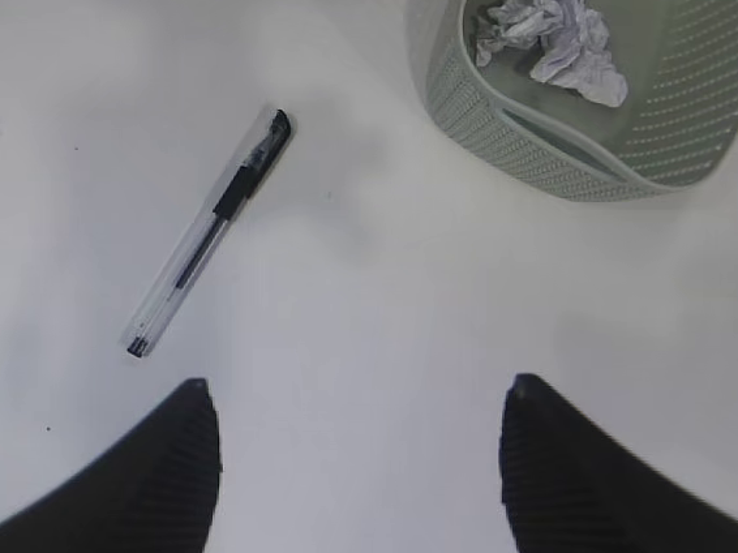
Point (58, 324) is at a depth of 32.0 cm.
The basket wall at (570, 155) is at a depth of 30.4 cm.
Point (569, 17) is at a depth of 36.2 cm.
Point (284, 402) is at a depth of 34.1 cm.
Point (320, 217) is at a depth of 35.5 cm.
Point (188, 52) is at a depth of 34.8 cm.
